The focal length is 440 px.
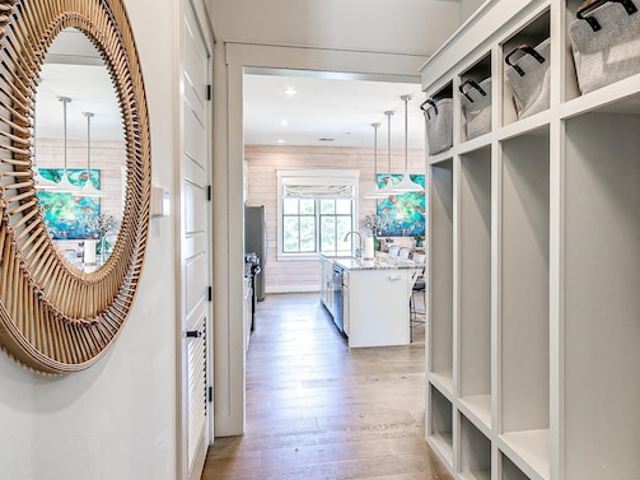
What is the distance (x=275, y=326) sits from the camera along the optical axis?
5.73 meters

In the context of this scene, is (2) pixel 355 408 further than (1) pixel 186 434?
Yes

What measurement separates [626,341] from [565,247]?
1.32ft

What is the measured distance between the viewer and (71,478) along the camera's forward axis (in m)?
0.86

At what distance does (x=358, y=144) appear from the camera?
8.21 meters

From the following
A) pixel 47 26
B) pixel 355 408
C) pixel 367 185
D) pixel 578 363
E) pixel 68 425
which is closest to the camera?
pixel 47 26

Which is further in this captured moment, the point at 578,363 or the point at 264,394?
the point at 264,394

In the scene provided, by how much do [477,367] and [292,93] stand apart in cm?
371

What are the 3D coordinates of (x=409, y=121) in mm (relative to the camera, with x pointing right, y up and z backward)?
(1286, 1707, -6223)

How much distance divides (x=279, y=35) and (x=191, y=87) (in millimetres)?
975

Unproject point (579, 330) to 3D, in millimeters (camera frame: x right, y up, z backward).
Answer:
(860, -298, -1417)

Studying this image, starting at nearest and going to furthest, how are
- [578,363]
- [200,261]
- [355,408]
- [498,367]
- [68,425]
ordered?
1. [68,425]
2. [578,363]
3. [498,367]
4. [200,261]
5. [355,408]

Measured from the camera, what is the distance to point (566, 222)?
1.39m

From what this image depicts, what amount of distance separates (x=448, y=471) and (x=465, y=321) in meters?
0.83

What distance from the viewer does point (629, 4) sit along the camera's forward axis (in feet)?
3.57

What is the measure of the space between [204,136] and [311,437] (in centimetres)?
190

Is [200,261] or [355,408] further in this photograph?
[355,408]

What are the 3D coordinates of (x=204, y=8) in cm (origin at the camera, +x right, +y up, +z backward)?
(-61, 124, -237)

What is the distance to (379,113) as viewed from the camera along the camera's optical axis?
5802mm

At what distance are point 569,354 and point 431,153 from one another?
56.5 inches

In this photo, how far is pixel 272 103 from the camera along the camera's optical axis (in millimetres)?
5346

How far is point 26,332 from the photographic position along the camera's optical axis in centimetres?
64

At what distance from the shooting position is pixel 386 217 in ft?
28.6
